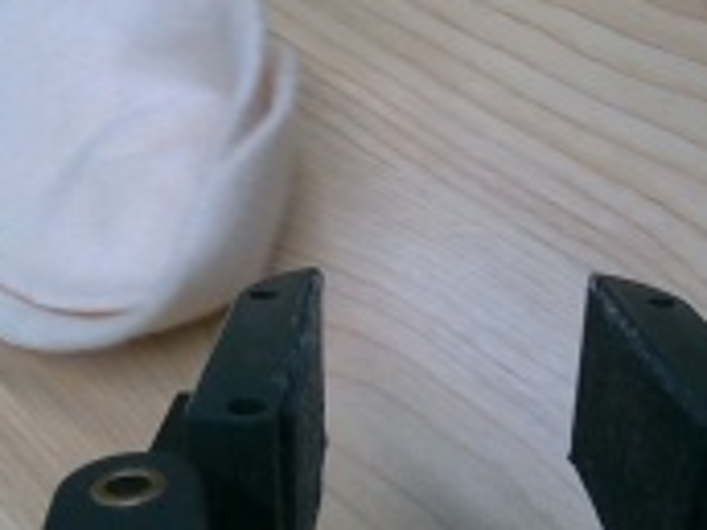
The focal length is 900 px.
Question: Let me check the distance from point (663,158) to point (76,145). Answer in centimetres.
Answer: 11.1 centimetres.

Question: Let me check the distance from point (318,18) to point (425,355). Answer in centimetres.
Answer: 9.0 centimetres.

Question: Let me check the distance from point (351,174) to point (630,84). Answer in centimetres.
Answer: 5.8 centimetres.

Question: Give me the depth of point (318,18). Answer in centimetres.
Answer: 20.1 centimetres.

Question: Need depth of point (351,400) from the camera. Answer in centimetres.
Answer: 14.3 centimetres.

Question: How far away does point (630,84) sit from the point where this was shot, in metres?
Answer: 0.176 metres.

